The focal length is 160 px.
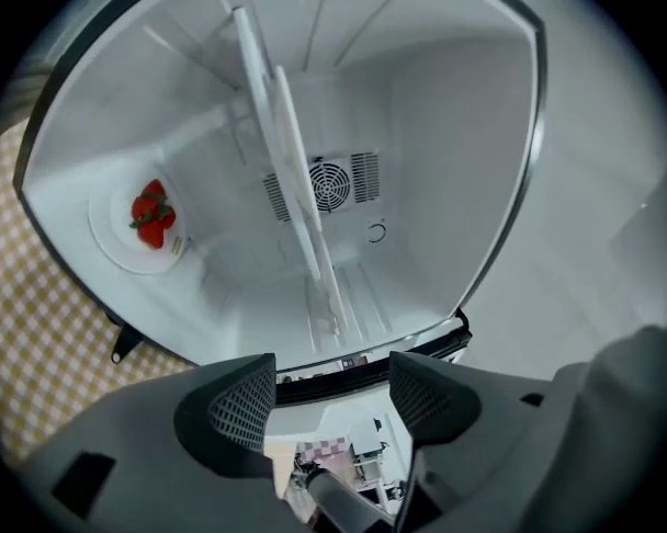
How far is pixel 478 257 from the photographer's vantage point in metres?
0.164

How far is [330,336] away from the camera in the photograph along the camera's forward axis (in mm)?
264

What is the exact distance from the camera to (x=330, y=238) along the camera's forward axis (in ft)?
1.119

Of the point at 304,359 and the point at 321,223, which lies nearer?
the point at 304,359

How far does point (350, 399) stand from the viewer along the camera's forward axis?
0.228 metres

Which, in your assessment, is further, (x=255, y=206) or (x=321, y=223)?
(x=321, y=223)

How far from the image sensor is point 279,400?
212 millimetres

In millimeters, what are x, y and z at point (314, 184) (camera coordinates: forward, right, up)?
(255, -31, 134)

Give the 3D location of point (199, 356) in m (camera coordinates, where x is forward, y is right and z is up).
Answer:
(0.191, -0.206, -0.138)

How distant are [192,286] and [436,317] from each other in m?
0.411

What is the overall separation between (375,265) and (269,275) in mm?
242

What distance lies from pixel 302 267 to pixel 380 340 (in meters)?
0.224

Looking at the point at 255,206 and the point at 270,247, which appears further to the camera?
the point at 270,247

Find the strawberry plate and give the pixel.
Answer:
(148, 218)

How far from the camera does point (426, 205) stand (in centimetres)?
22.7

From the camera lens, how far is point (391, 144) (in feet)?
0.780

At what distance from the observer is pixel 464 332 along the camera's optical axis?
231mm

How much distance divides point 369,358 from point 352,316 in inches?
2.99
